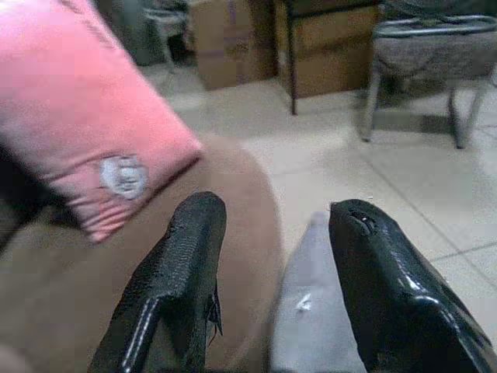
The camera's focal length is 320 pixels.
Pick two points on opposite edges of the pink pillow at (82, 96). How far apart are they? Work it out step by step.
Physical size ~ 24.6 cm
Edge pixels: (11, 153), (130, 59)
Size in pixels = sqrt((130 - 11)**2 + (153 - 59)**2) = 152 px
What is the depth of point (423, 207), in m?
1.010
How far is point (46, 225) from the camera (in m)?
0.561
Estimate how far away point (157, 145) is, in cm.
54.3
